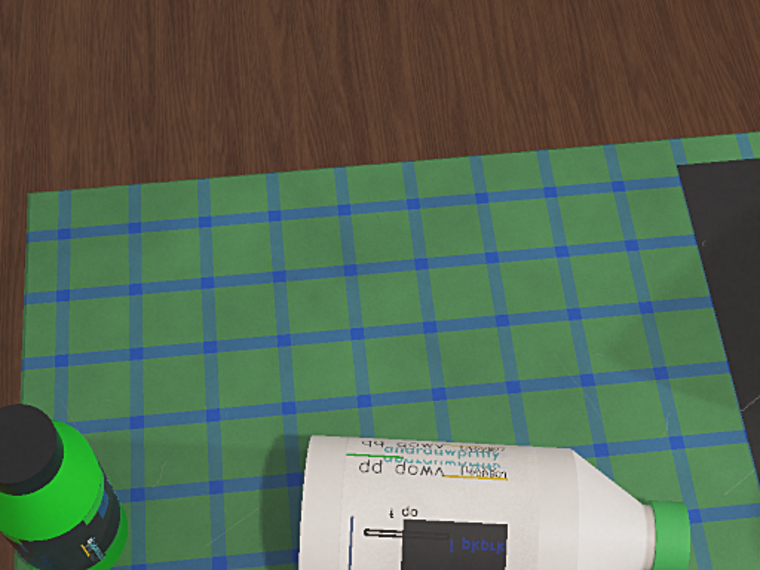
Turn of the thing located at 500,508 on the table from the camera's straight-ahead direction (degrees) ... 87
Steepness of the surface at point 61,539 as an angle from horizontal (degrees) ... 90
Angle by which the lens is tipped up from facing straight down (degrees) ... 29
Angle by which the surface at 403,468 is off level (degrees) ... 22
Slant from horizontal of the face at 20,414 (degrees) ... 0
